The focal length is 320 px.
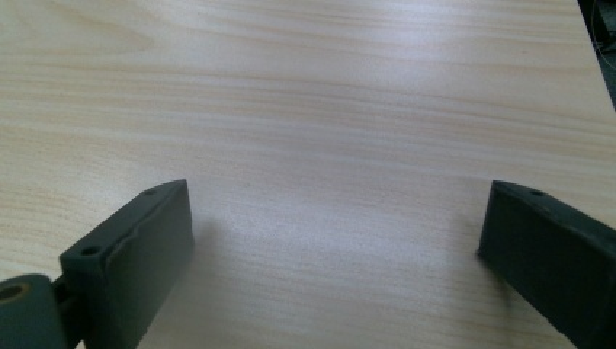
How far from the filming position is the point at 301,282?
0.101 meters

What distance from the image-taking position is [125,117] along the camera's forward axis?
12.8cm

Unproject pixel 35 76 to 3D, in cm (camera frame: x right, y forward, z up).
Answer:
(-11.9, 13.7, 4.3)

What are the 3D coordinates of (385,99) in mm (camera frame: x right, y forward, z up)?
(33, 132, 31)

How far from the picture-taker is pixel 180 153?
0.121 m

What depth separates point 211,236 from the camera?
0.351ft

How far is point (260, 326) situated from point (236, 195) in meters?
0.044

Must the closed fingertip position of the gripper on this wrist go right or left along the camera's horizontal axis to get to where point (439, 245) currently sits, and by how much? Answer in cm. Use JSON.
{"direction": "right", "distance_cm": 3.6}

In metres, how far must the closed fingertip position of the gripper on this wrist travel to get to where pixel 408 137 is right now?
0.039

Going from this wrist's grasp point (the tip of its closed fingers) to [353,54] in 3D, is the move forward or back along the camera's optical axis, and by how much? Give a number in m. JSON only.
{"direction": "forward", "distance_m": 0.030}

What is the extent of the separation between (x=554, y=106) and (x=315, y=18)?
0.366 feet

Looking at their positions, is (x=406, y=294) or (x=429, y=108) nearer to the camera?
(x=406, y=294)

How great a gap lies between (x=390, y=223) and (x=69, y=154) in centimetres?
12.3

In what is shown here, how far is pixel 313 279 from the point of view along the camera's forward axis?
10.1 cm

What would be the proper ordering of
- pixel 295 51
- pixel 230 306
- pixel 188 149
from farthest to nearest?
pixel 295 51, pixel 188 149, pixel 230 306

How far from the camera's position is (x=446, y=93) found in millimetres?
133

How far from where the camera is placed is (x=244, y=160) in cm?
11.9

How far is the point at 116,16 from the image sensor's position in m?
0.154

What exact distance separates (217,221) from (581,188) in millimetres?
132

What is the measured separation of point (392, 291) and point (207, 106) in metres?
0.099

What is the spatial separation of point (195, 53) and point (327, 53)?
60 millimetres

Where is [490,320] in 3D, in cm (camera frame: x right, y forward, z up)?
(5.6, 9.7, -4.5)

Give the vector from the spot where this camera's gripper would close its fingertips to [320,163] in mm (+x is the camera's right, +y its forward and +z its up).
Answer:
(-4, 7, 11)

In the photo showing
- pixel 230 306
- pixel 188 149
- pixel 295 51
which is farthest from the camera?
pixel 295 51

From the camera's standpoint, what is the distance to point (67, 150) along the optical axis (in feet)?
0.398

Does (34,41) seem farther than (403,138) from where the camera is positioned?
Yes
